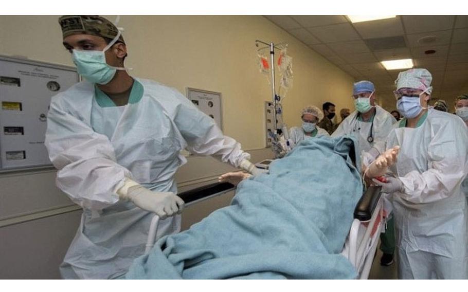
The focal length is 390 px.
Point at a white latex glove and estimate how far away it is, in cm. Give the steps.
Pixel: (155, 201)
Endpoints: (126, 193), (183, 209)
Size in the image = sqrt((183 - 126)**2 + (209 - 193)**2) = 59 px
Actual size ~ 21.1 cm
Distance = focal length * actual size / size in the image = 390 * 21.1 / 59 = 139.5 cm
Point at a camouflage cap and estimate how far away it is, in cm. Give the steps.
Pixel: (88, 26)
Endpoints: (58, 22), (123, 37)
Size in the image = sqrt((123 - 58)**2 + (37 - 22)**2) = 67 px
Actual size ~ 26.6 cm
Distance = focal length * actual size / size in the image = 390 * 26.6 / 67 = 154.8 cm
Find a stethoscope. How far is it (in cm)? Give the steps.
Pixel: (372, 127)
Endpoints: (354, 117), (373, 141)
Size in the image = sqrt((373 - 354)**2 + (141 - 117)**2) = 31 px
Actual size ~ 24.3 cm
Distance = focal length * actual size / size in the image = 390 * 24.3 / 31 = 305.7 cm
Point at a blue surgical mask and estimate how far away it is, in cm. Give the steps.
Pixel: (95, 64)
Endpoints: (74, 64), (125, 69)
Size in the image = sqrt((125 - 74)**2 + (69 - 64)**2) = 51 px
Actual size ~ 20.9 cm
Distance = focal length * actual size / size in the image = 390 * 20.9 / 51 = 159.8 cm
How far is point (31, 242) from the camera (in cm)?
182.2
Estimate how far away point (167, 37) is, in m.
2.53
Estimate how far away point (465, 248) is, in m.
1.81
